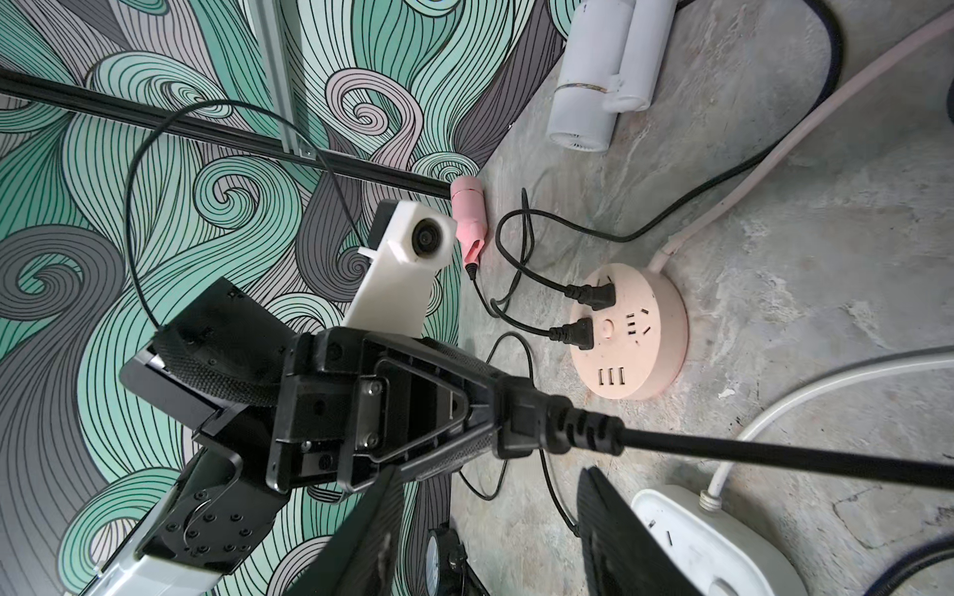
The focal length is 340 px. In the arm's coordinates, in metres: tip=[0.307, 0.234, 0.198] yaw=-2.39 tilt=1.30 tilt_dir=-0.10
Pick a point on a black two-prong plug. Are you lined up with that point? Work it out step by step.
Black two-prong plug: at (520, 417)
Going straight down, the gripper lands at: (853, 461)
Error right in the picture ≈ -0.010 m
Error up in the picture ≈ 0.017 m
Picture right, in the arm's axes = (cos(yaw), sin(yaw)) = (cos(-2.39), sin(-2.39)) = (-0.731, -0.683)
Picture up, in the arm's axes = (-sin(yaw), cos(yaw)) = (0.683, -0.731)
Move = error right · picture right + error up · picture up = -0.010 · (-0.731, -0.683) + 0.017 · (0.683, -0.731) = (0.019, -0.006) m
Target = tip + move = (0.307, 0.234) + (0.019, -0.006) = (0.326, 0.228) m
Distance to move = √(0.019² + (-0.006)²) = 0.01992 m
Lined up (within 0.02 m)? 0.01992 < 0.02, so yes
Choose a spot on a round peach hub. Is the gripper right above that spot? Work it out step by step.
Round peach hub: at (630, 331)
Going straight down, the gripper lands at: (853, 461)
Error right in the picture ≈ -0.096 m
Error up in the picture ≈ 0.082 m
Picture right, in the arm's axes = (cos(yaw), sin(yaw)) = (cos(-2.39), sin(-2.39)) = (-0.731, -0.683)
Picture up, in the arm's axes = (-sin(yaw), cos(yaw)) = (0.683, -0.731)
Move = error right · picture right + error up · picture up = -0.096 · (-0.731, -0.683) + 0.082 · (0.683, -0.731) = (0.126, 0.006) m
Target = tip + move = (0.307, 0.234) + (0.126, 0.006) = (0.433, 0.240) m
Distance to move = √(0.126² + 0.006²) = 0.126 m
Lined up (within 0.02 m)? 0.126 ≥ 0.02, so no
